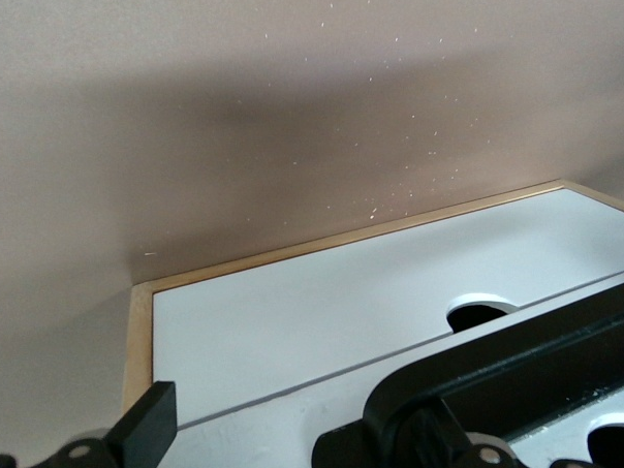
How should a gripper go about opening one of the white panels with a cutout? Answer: Hook the cutout and pull gently
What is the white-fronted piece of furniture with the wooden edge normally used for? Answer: It is normally used for storing belongings.
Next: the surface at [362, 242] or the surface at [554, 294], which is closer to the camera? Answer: the surface at [554, 294]
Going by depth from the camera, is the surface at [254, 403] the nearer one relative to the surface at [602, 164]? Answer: yes
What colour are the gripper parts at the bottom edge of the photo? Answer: Black
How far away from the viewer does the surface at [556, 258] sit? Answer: about 263 millimeters
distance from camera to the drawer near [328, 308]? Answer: about 240 millimeters
